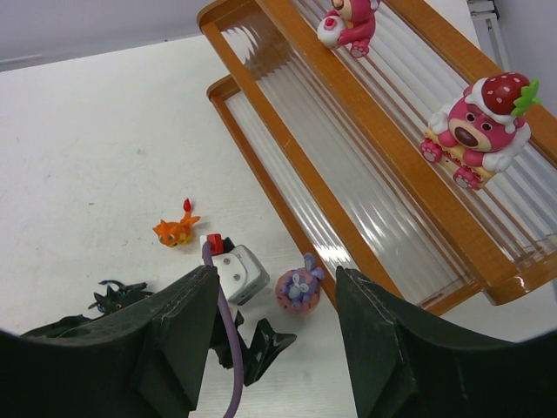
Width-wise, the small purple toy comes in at 3.0 in.
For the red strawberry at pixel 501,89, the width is 0.7 in.
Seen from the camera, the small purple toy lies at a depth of 18.4 in.
